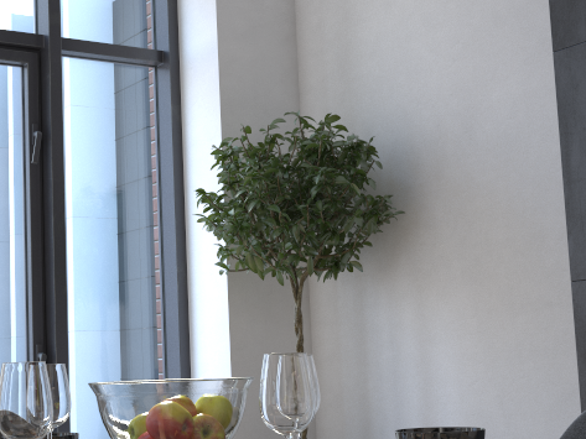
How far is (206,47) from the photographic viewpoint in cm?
507

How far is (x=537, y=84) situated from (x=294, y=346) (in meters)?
1.67

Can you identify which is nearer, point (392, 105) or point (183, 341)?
point (392, 105)

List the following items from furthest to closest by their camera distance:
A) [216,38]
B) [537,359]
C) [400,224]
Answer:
[216,38]
[400,224]
[537,359]

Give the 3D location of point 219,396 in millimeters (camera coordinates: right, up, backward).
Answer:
(-115, -279, -1725)

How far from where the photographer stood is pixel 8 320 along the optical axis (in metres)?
4.70

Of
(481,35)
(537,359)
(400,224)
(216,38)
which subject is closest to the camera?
(537,359)

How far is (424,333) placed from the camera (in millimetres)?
4493

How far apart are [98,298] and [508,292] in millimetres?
1875

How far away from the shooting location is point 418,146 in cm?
457

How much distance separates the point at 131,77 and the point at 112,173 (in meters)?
0.49

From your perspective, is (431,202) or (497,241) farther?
(431,202)

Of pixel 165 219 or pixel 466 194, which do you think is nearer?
pixel 466 194

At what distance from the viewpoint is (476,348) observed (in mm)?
4265

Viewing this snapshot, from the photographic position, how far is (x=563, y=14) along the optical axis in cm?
359

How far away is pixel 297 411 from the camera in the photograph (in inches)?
62.8

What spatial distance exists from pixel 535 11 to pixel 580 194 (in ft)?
2.96

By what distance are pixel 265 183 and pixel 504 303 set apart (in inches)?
39.8

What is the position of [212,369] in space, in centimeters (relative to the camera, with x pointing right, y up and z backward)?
(-36, -67, -492)

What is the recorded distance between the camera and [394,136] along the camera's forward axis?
4.69 metres

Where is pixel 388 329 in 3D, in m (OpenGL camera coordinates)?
(0.40, -0.46, -4.67)

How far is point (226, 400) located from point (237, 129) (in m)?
3.34

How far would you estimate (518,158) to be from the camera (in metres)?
4.14
